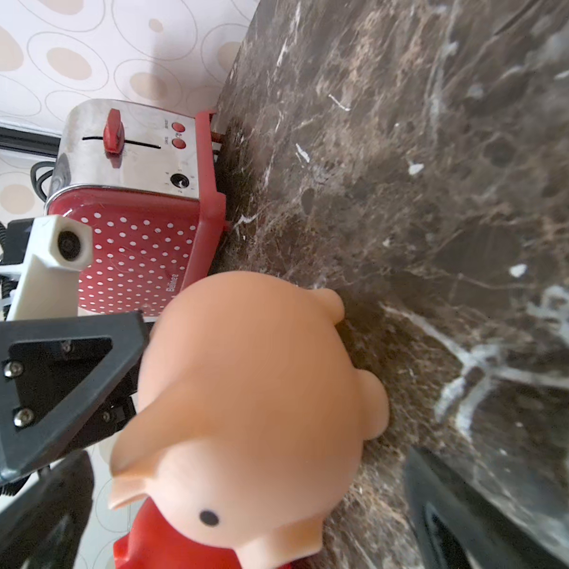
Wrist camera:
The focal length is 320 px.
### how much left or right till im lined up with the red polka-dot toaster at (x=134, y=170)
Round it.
Left: 12cm.

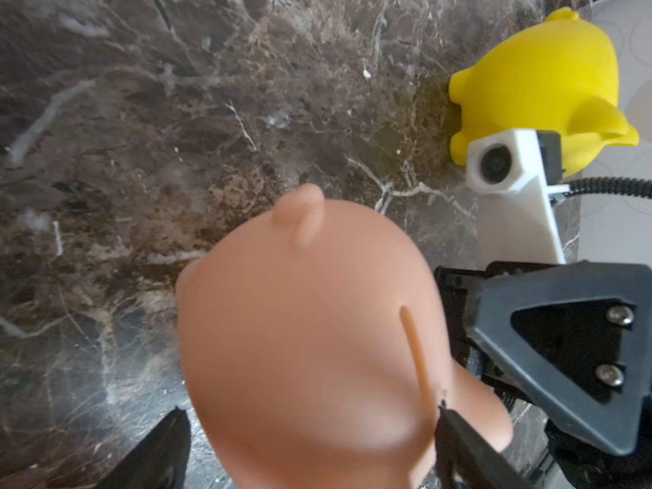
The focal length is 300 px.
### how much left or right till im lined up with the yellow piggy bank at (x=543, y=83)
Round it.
Right: 16cm.

